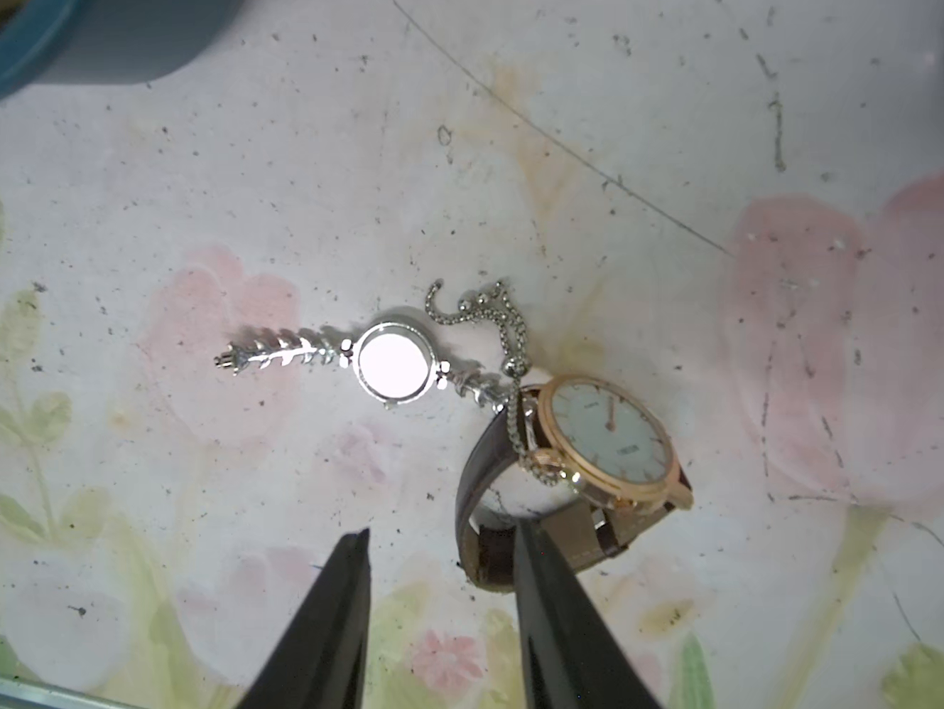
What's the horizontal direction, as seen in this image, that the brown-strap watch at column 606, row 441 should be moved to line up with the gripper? Left.
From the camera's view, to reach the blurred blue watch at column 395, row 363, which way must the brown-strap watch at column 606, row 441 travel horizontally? Left.
